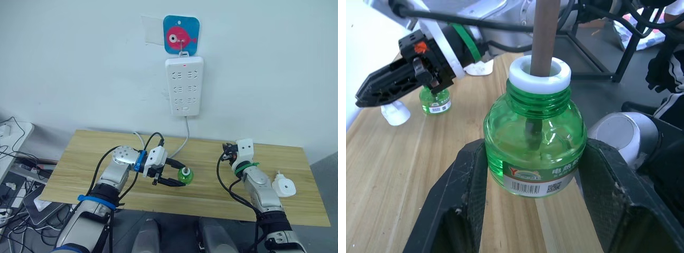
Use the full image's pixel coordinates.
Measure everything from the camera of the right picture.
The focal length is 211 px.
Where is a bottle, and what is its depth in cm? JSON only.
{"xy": [534, 143], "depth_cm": 7.6}
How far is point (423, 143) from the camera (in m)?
0.26
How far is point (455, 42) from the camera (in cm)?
19.3
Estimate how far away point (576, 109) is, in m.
0.08
